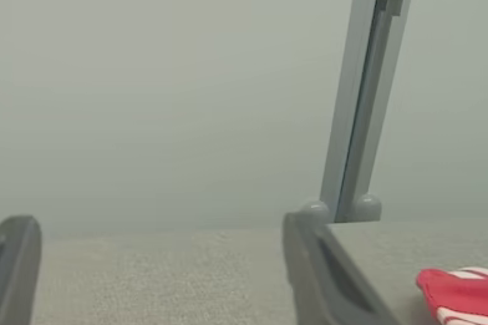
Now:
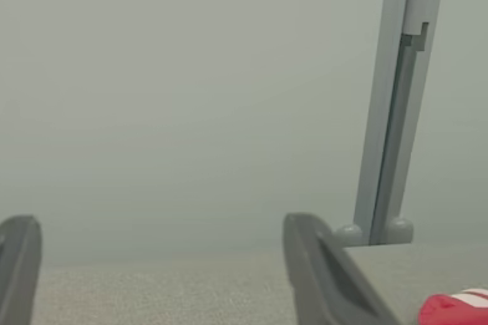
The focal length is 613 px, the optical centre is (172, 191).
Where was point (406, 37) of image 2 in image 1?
[381, 2]
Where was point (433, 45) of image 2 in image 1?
[409, 9]
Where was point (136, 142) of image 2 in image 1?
[86, 107]
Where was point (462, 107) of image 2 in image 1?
[436, 79]
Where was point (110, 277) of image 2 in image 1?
[49, 255]
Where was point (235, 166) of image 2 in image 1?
[195, 136]
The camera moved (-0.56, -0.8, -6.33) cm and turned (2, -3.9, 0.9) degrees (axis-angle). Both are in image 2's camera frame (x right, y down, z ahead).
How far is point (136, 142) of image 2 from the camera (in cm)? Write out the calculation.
Match in image 1: (86, 107)
Lens distortion: small
Without the rotation = (86, 107) rotated by (-2, 3.9, -0.9) degrees = (127, 130)
Parallax in y = 130 - 142 = -12 px
Pixels from centre = 130 - 191 = -61 px
Depth = (focal length · move down - pixels from centre · move ahead) / parallax = (613 · (-0.8) - (-61) · (-6.33)) / (-12) = (-490.4 - 386.13) / (-12) = -876.53 / (-12) = 73.0 cm
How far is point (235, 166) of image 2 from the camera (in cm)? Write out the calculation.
Match in image 1: (195, 136)
Lens distortion: small
Without the rotation = (195, 136) rotated by (-2, 3.9, -0.9) degrees = (236, 157)
Parallax in y = 157 - 166 = -9 px, too small to triangulate
Estimated depth ≈ 76.9 cm
